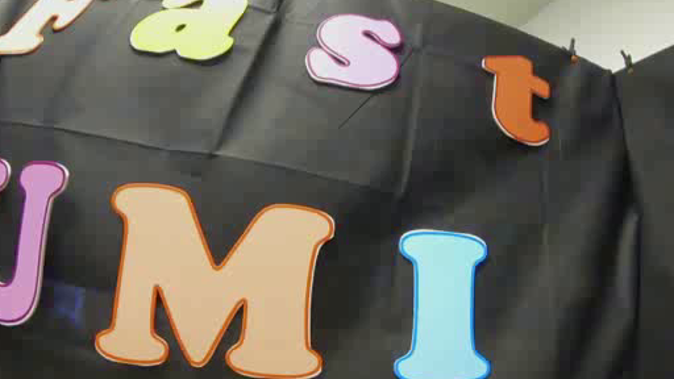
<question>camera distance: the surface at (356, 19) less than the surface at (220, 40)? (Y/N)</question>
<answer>N</answer>
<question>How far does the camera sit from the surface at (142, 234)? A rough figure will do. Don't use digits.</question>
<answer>twenty-three inches</answer>
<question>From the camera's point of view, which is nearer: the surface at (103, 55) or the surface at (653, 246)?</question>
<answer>the surface at (103, 55)</answer>
